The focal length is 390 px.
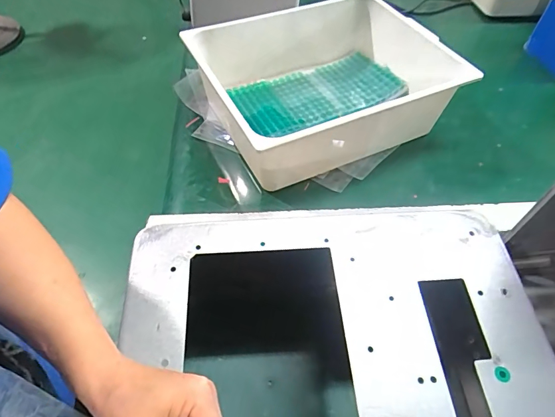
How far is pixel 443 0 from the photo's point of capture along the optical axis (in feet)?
3.06

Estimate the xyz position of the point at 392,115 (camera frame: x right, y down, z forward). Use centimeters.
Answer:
(15.2, -12.4, 51.9)

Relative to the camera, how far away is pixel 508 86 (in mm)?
761

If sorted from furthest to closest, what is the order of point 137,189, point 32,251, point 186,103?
1. point 137,189
2. point 186,103
3. point 32,251

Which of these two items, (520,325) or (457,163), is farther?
(457,163)

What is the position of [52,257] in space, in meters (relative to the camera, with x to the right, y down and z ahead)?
(-0.170, 0.037, 0.295)

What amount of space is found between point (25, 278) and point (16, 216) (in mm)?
57

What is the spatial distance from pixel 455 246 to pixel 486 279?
0.127ft

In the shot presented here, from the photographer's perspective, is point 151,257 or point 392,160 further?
point 392,160

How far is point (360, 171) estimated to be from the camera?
0.58m

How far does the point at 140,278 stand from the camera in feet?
1.12

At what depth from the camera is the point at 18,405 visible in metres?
0.25

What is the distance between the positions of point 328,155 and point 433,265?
23.4 cm

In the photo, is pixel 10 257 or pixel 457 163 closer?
pixel 10 257

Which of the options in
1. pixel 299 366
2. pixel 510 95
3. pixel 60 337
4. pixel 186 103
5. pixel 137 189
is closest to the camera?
pixel 60 337

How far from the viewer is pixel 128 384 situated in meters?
0.23

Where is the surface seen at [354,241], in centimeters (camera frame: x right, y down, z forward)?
(7.3, 3.1, 37.2)

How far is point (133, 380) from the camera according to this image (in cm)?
23.8

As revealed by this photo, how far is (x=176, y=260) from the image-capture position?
35.1 centimetres

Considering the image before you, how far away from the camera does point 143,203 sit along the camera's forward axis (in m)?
1.76

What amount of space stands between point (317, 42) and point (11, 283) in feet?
2.28

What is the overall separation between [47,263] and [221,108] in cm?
39.7

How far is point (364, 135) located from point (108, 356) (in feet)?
1.35
